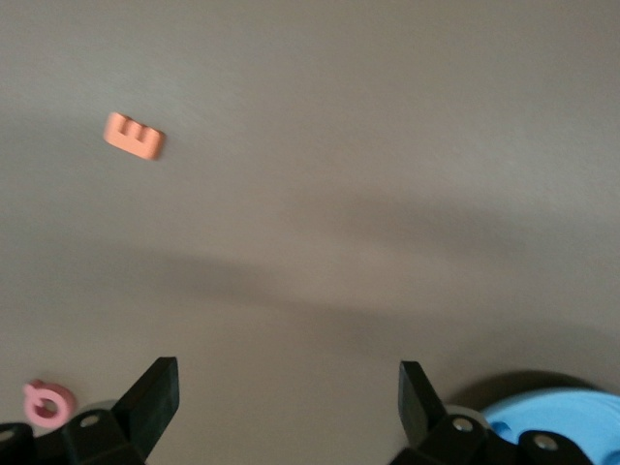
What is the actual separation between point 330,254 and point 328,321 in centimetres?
5.0

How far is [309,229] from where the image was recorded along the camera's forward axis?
10.19 inches

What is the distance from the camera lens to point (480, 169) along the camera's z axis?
250mm

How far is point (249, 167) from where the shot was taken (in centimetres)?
25.1

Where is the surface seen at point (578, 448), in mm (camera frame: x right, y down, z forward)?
(68, 54, 95)

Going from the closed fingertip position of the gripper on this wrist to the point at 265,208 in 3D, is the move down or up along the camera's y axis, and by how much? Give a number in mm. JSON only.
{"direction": "up", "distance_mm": 81}

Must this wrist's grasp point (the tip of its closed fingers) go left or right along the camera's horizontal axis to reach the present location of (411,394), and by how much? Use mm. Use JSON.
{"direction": "right", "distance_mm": 45}

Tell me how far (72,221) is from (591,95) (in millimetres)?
357

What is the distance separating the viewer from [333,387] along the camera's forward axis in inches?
11.11

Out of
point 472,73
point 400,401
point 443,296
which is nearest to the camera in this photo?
point 400,401

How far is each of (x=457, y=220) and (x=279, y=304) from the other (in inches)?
5.42

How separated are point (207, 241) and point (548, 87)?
0.810ft

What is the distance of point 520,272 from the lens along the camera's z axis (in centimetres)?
26.4

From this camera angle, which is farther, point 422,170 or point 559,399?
point 559,399

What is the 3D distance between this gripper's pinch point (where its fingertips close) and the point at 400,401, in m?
0.048

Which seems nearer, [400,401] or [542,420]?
[400,401]

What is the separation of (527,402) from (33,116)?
1.258 ft

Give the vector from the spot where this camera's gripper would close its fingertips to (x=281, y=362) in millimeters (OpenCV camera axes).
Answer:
(-13, 32, 114)

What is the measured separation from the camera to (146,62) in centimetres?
23.9

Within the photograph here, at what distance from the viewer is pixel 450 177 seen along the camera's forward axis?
251 millimetres

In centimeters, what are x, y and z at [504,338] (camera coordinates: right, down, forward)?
(14.0, 7.5, 27.3)

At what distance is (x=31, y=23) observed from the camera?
0.236 meters

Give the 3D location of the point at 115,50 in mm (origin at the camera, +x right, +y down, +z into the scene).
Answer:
(-126, -119, 238)

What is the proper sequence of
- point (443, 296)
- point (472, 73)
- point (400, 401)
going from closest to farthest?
point (400, 401) < point (472, 73) < point (443, 296)

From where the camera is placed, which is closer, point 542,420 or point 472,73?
point 472,73

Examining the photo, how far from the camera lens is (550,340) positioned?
0.273 metres

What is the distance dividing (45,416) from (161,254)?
159mm
